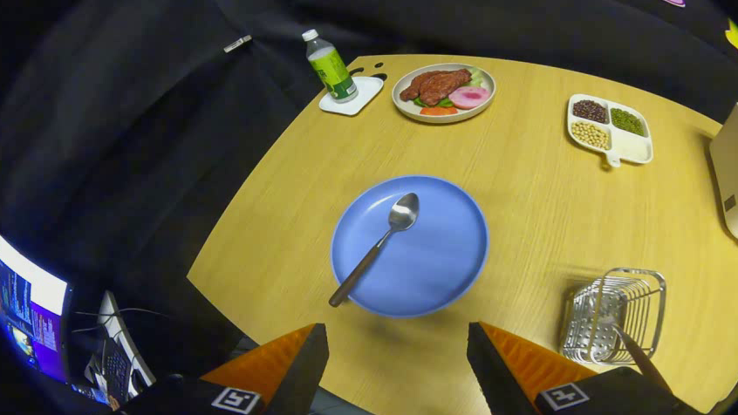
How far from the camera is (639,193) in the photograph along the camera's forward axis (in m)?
0.269

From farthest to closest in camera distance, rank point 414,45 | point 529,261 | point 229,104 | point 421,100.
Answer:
point 229,104
point 414,45
point 421,100
point 529,261

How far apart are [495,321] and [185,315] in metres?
1.036

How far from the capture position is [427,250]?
0.348 metres

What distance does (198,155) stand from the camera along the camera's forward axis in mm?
770

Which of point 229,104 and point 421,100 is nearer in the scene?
point 421,100

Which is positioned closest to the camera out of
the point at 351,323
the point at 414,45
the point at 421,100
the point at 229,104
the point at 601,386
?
the point at 601,386

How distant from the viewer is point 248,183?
56.9 cm

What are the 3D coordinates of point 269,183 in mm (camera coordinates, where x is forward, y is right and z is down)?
(541, -198, -55)

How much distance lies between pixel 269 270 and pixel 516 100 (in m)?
0.551

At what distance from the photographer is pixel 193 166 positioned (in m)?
0.767

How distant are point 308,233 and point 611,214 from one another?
444mm

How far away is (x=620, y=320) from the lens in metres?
0.199

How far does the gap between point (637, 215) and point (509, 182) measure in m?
0.201

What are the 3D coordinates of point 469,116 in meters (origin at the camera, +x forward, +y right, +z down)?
(0.443, 0.167, -0.181)

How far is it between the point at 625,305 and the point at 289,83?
111.0cm

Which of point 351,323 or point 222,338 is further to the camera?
point 222,338

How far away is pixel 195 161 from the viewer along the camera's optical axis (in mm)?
769

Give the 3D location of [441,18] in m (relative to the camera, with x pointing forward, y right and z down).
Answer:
(0.534, 0.158, -0.533)

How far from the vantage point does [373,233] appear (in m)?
0.386

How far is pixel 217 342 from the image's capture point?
3.108 feet

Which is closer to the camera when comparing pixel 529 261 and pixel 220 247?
pixel 529 261

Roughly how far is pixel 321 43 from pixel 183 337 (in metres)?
1.167
